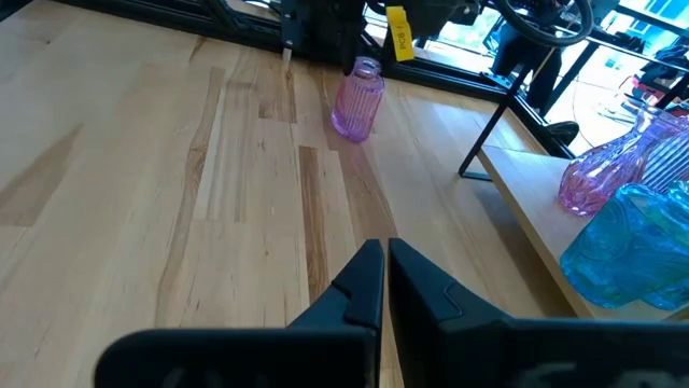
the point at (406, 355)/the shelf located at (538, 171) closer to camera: The point at (406, 355)
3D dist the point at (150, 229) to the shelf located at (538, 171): 40cm
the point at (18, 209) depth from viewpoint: 23cm
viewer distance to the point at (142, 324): 21cm
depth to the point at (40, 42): 37cm
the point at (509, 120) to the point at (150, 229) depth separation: 36cm
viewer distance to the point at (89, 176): 27cm
